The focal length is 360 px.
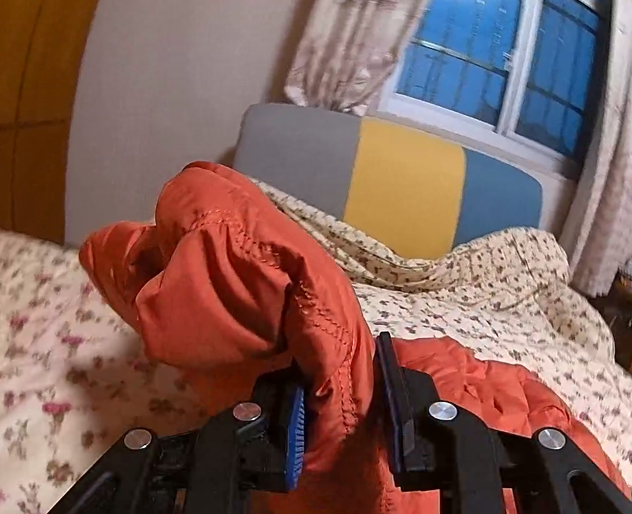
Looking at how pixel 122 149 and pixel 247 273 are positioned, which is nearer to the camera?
pixel 247 273

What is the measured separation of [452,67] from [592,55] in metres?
0.98

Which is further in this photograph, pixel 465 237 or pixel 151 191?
pixel 151 191

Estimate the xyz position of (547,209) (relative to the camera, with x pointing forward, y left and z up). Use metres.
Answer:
(1.501, -1.129, 0.238)

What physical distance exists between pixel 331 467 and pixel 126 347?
1.206ft

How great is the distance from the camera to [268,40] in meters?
1.30

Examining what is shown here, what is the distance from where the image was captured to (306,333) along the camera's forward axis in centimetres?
8.8

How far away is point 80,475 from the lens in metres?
0.21

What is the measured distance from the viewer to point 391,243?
116.1cm

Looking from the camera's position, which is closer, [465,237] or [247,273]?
[247,273]

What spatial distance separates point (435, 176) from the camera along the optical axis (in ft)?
3.85

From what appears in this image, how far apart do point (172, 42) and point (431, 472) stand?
5.685 ft

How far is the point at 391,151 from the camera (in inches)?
45.76

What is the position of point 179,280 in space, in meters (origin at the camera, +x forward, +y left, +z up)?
(0.092, 0.036, -0.006)

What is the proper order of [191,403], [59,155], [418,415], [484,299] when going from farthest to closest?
[59,155], [484,299], [191,403], [418,415]

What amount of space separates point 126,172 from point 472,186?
1.48 meters

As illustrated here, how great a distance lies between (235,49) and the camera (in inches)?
52.06

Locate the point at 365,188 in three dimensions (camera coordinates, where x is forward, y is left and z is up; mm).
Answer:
(1154, -161, 222)

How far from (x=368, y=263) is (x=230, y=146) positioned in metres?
0.79

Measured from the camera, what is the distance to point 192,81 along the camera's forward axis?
53.96 inches

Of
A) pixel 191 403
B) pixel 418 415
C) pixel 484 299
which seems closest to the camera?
pixel 418 415

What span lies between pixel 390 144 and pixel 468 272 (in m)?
0.52

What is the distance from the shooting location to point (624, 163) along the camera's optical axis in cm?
116.7
